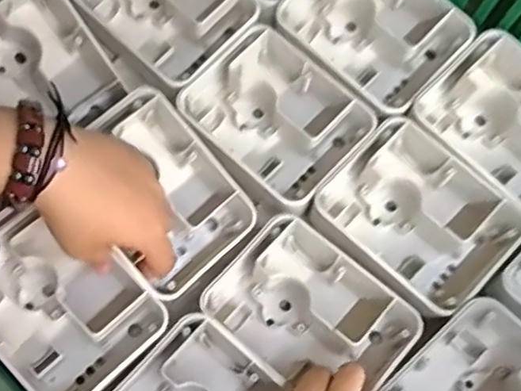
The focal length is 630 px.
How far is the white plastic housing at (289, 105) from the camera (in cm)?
49.4
